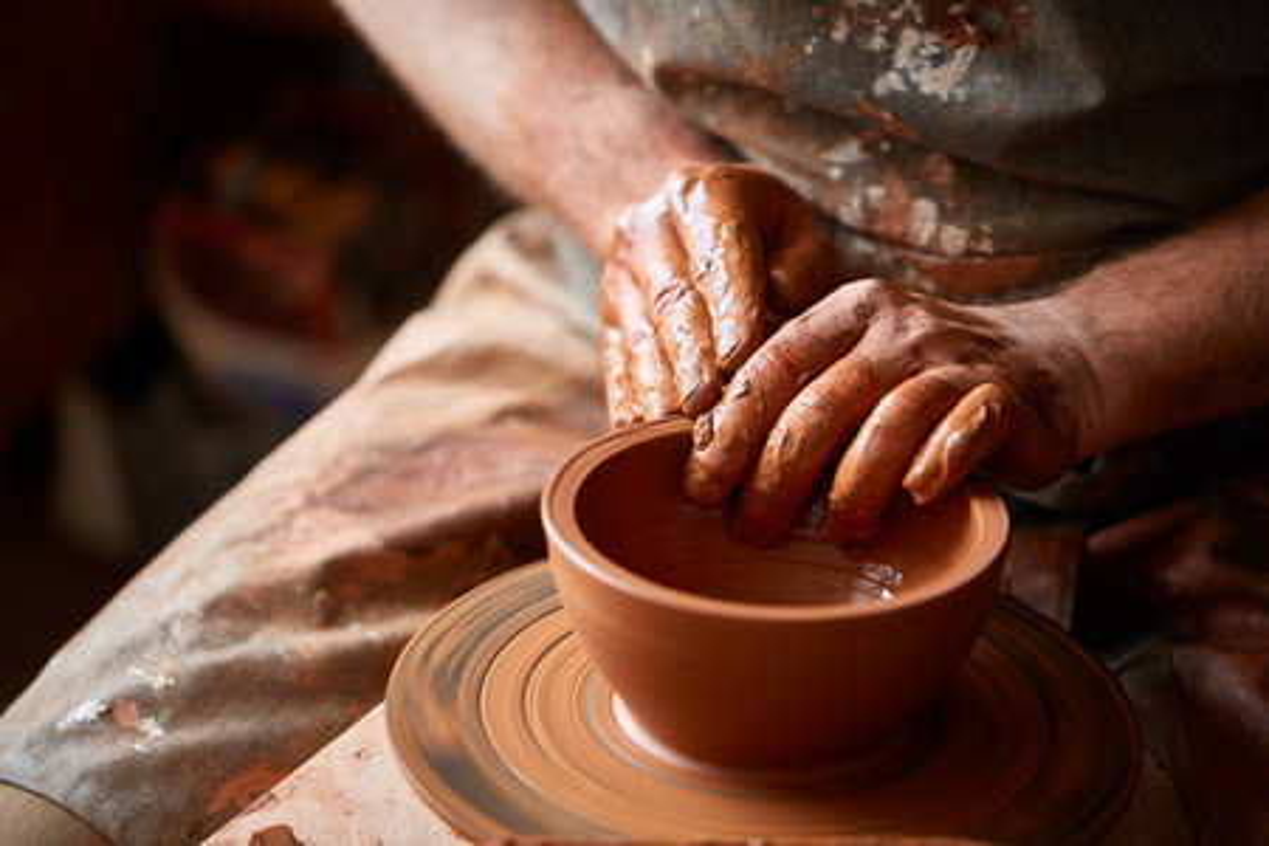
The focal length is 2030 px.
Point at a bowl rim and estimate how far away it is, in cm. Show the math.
Location: (743, 610)
Edges: (545, 520), (996, 587)
Span in pixels = sqrt((996 - 545)**2 + (587 - 520)**2) = 456 px
Actual span ~ 15.8 cm
Depth = focal length * actual span / span in pixels = 2030 * 15.8 / 456 = 70.3 cm
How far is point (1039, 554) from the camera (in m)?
0.852
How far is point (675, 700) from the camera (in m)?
0.679
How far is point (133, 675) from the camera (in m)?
0.814
